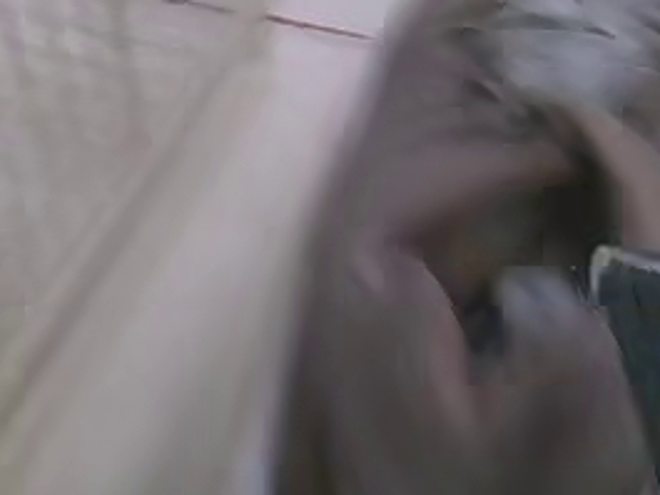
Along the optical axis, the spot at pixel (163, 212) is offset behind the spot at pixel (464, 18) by seven centimetres.
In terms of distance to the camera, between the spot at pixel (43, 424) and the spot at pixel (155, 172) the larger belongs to the spot at pixel (155, 172).
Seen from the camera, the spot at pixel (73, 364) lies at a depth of twenty-four centimetres.
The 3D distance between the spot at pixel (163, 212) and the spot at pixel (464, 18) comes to eleven centimetres.
